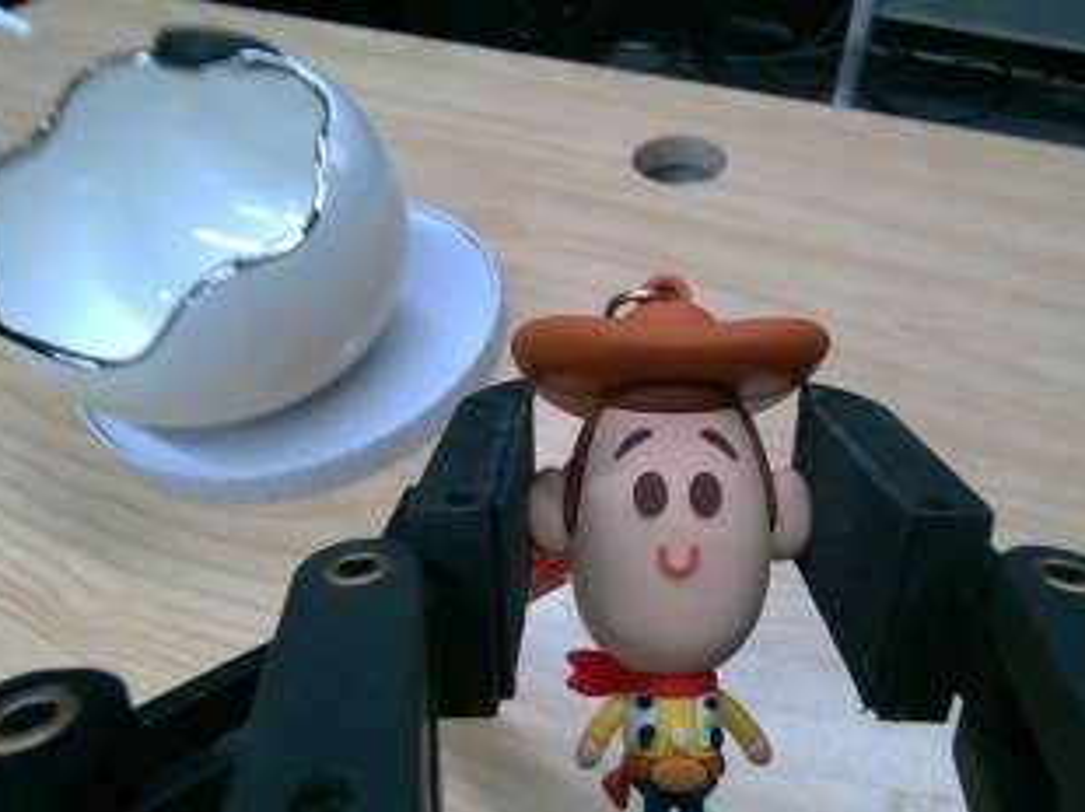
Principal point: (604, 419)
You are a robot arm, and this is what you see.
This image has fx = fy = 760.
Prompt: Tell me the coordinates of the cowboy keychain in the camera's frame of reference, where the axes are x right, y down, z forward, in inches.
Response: (0.3, 0.4, 3.5)

